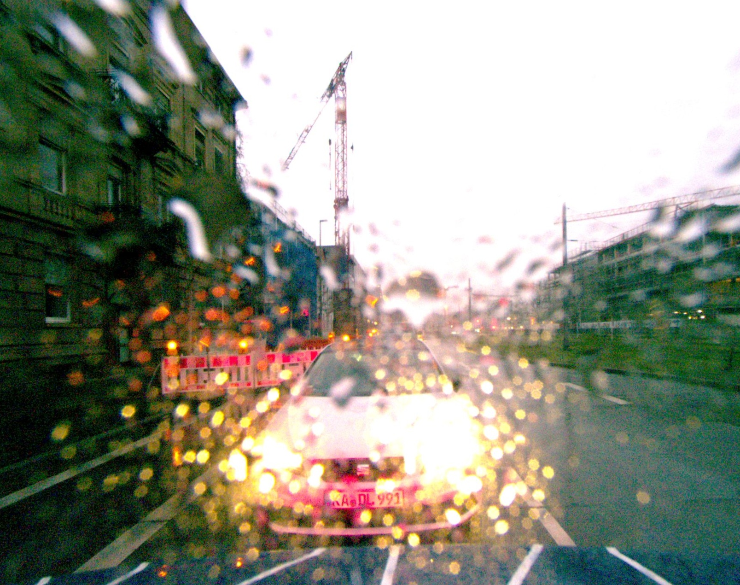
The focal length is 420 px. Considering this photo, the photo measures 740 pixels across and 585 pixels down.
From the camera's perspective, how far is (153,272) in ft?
54.5

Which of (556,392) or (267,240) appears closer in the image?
(556,392)

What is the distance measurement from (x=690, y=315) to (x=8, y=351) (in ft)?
254

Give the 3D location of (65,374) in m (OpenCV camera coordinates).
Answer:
(-8.58, 2.41, 12.38)

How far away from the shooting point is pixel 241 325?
25.0m

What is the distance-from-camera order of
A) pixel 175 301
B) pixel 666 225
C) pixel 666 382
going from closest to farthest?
pixel 666 382, pixel 175 301, pixel 666 225

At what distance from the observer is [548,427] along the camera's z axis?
6380 mm

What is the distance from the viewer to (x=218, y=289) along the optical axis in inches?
884

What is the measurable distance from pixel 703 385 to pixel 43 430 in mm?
13438

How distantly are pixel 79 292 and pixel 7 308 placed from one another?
92.9 inches

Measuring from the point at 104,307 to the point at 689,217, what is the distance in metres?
80.9

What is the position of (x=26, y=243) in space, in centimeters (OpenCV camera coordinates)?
(-853, -113, 1132)

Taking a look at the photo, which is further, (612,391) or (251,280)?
(251,280)

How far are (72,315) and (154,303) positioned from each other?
12.5ft

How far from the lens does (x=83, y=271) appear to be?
1309cm

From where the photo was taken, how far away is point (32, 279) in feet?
37.4

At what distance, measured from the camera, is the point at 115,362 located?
15.2m

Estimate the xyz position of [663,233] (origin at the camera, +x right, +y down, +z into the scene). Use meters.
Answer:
(52.59, -10.26, 72.60)

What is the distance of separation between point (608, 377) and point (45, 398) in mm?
14842

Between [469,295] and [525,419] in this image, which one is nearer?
[525,419]

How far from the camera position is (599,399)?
853cm

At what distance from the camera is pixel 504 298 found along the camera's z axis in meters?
42.1

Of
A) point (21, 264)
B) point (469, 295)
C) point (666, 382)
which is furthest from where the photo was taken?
point (469, 295)
